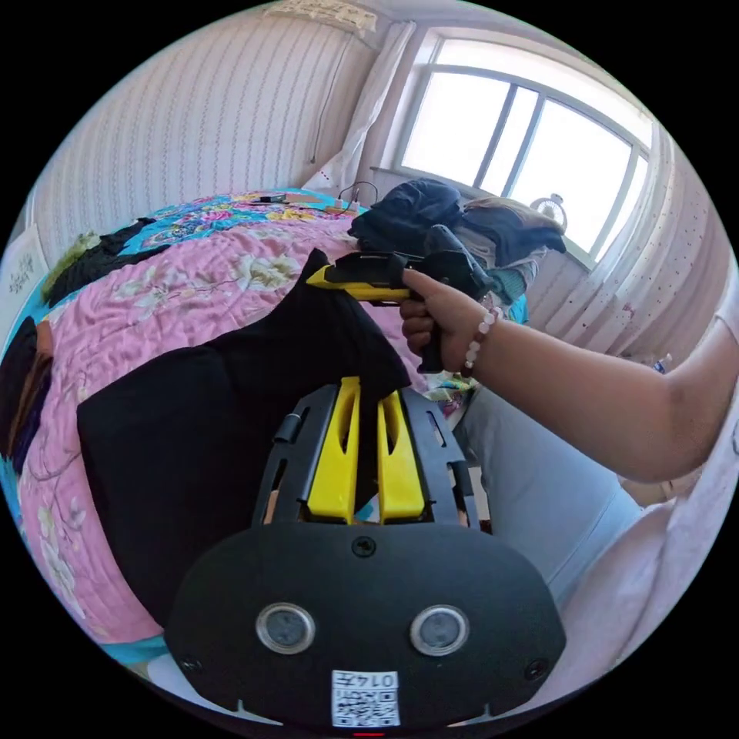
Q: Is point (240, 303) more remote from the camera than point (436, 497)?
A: Yes.
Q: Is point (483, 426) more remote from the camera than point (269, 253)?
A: No.
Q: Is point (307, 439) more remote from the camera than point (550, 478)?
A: No.
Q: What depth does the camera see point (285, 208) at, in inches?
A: ~35.8 inches.
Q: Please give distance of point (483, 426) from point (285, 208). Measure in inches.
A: ~52.4 inches.
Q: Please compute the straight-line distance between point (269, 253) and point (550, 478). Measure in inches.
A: ~30.0 inches.
